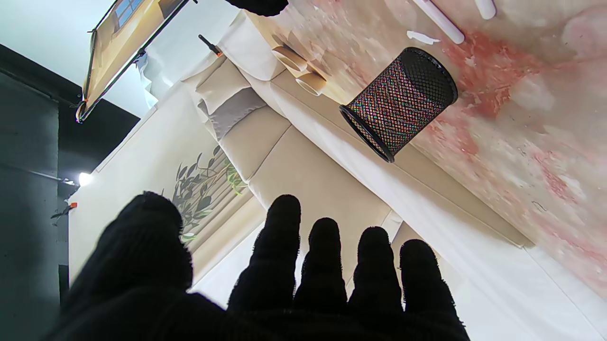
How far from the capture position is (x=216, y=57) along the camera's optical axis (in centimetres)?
106.8

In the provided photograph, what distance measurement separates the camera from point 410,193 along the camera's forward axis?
541 millimetres

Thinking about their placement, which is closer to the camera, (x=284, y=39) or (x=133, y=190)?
(x=284, y=39)

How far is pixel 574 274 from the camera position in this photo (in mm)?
389

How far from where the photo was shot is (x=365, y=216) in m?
0.56

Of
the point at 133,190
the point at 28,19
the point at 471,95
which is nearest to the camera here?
the point at 471,95

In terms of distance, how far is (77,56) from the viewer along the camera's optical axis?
3238mm

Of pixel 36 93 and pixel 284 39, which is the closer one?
pixel 284 39

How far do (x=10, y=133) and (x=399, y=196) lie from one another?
4139 millimetres

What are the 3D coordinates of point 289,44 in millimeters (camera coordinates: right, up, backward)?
(-53, 400, -795)

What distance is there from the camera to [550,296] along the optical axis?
1.296 ft

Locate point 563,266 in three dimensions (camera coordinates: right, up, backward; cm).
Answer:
(40.2, -14.4, -39.9)

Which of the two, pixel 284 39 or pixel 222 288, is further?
pixel 284 39

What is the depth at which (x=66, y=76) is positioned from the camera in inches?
135.49

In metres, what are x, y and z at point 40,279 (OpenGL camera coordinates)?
(-2.450, -0.959, -2.328)

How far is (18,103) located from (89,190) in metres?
3.35

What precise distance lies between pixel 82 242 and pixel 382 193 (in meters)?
1.08

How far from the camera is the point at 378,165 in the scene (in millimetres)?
595

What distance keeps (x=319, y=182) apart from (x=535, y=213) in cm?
41.0

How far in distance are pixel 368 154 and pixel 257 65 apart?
0.58 metres

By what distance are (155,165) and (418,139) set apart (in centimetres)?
88.6

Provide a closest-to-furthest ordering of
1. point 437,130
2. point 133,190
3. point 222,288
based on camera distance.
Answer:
1. point 437,130
2. point 222,288
3. point 133,190

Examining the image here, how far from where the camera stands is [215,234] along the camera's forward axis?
2.322 ft
